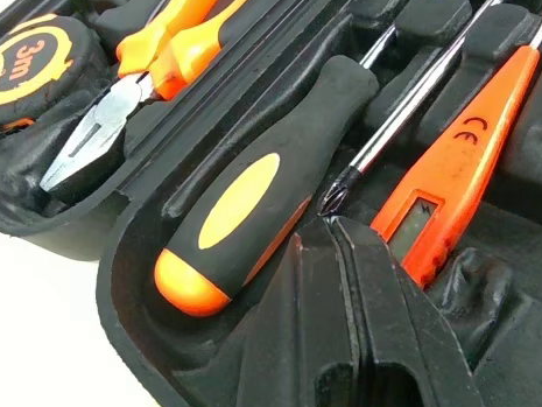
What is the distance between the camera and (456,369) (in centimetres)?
5.8

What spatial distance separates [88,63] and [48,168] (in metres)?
0.045

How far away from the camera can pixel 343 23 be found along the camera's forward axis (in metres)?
0.144

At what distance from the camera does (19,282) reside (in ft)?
0.467

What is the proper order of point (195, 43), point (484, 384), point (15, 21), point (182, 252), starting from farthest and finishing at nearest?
1. point (15, 21)
2. point (195, 43)
3. point (182, 252)
4. point (484, 384)

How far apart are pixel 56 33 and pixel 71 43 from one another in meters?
0.014

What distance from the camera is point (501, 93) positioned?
11.0 cm

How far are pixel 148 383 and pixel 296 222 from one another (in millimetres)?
51

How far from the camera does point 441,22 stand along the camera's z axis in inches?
5.04

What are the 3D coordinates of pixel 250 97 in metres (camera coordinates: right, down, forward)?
(-0.006, -0.030, 0.131)

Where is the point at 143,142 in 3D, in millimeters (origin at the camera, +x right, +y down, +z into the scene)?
(-35, -17, 130)

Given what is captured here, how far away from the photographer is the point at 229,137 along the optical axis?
12.9 centimetres

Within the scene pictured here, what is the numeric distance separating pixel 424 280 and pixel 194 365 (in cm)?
5.4

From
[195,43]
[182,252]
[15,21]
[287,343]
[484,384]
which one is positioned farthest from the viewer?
[15,21]

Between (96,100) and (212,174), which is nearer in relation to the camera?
(212,174)

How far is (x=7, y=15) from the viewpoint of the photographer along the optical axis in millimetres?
209

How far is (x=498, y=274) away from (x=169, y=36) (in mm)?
134

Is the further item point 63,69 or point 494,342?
point 63,69

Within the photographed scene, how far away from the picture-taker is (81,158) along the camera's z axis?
0.147 metres

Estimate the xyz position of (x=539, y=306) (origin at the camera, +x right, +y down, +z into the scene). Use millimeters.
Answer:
(55, 21, 91)

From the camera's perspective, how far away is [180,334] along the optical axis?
111 mm

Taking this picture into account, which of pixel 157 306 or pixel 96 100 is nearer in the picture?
pixel 157 306

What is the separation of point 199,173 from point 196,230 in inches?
0.77
